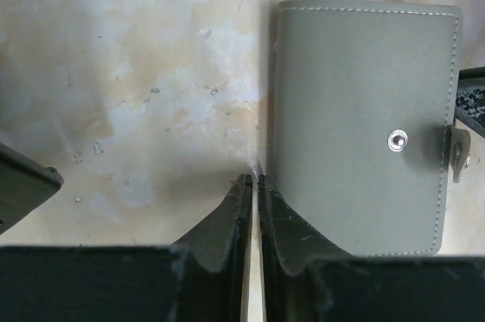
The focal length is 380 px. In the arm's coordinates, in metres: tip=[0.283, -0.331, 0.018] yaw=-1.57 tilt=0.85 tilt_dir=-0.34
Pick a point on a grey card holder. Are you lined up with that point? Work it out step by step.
Grey card holder: at (366, 76)
Where the gripper would land if lowered vertically: (249, 182)
Gap right in the picture ≈ 0.038 m
Gap up in the picture ≈ 0.043 m
Picture right, in the arm's axes = (cos(yaw), sin(yaw)) = (cos(-1.57), sin(-1.57)) = (0.001, -1.000)
Picture up, in the arm's axes = (-sin(yaw), cos(yaw)) = (1.000, 0.001)
Move = gap right · picture right + gap up · picture up = 0.038 · (0.001, -1.000) + 0.043 · (1.000, 0.001) = (0.043, -0.038) m
Target = tip + move = (0.283, -0.331) + (0.043, -0.038) = (0.326, -0.369) m
Distance to move = √(0.043² + (-0.038)²) = 0.057 m
Lined up (within 0.02 m)? 0.057 ≥ 0.02, so no
